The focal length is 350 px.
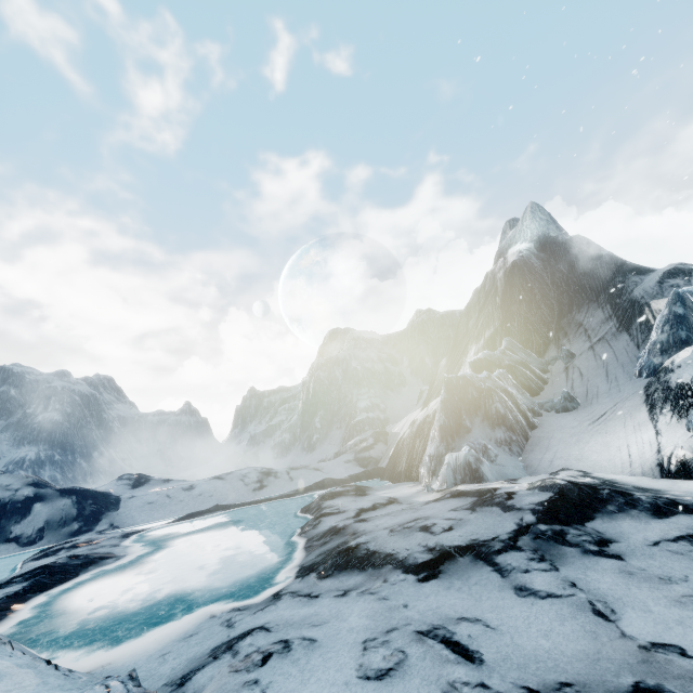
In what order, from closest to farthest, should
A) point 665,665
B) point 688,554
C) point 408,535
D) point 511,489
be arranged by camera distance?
point 665,665
point 688,554
point 408,535
point 511,489

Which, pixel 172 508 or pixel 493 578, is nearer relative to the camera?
pixel 493 578

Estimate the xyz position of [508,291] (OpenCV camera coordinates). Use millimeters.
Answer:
(19899, -6722, 42594)

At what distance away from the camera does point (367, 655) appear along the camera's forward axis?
573 cm

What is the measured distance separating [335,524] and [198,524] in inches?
587

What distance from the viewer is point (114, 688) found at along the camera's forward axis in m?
5.06

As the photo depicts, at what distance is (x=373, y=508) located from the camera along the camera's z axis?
1886 centimetres

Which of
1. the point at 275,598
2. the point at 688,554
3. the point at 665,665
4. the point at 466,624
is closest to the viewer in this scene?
the point at 665,665

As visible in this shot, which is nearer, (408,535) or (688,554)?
(688,554)

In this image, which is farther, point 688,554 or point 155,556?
point 155,556

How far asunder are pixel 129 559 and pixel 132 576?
314cm

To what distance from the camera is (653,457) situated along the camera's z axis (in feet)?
51.9

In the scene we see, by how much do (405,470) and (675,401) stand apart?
1708cm

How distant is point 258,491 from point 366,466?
43.7ft

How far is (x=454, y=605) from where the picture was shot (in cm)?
715

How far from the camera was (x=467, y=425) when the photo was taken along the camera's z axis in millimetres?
24359

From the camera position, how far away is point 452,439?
953 inches

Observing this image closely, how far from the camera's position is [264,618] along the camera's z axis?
802 centimetres

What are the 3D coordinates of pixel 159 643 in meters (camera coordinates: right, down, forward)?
(-4.48, 7.13, 8.31)

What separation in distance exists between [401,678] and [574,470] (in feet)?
54.3

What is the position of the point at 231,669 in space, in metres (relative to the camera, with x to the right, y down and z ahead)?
(-1.98, 5.55, 5.95)

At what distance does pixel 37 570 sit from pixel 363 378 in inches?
2277

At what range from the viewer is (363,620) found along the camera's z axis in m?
7.08
